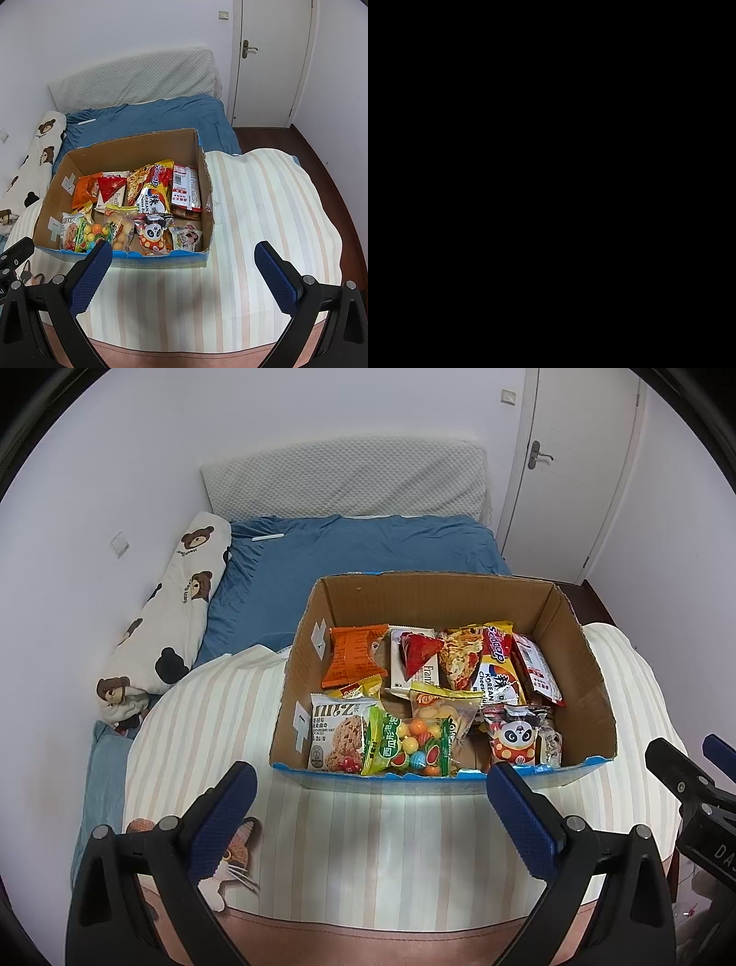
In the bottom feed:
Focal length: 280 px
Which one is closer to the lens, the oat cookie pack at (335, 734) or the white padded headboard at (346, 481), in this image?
oat cookie pack
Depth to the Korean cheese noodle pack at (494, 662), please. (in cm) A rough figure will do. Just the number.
33
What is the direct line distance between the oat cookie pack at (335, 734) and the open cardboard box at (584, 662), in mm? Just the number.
305
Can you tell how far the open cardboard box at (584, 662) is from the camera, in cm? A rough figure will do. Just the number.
27
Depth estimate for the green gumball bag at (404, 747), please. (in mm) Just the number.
264
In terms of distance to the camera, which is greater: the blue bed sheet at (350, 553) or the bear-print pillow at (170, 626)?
blue bed sheet
